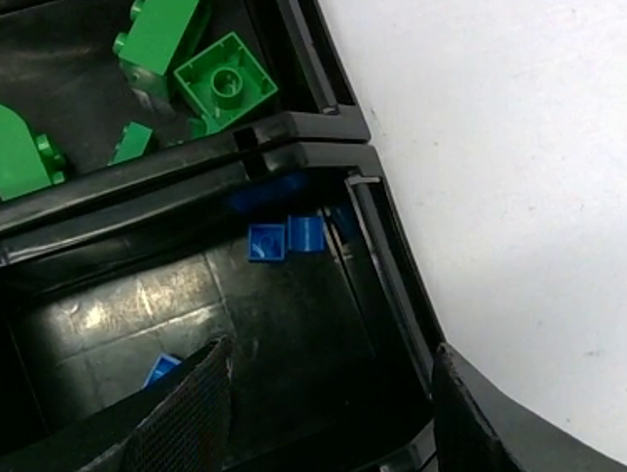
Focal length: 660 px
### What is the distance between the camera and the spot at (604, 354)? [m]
~0.306 meters

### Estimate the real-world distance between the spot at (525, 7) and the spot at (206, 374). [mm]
~272 millimeters

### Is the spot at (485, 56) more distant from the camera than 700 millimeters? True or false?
false

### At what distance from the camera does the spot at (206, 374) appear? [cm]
~12.7 centimeters

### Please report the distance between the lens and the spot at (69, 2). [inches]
~11.8 inches

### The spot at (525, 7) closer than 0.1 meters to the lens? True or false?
false

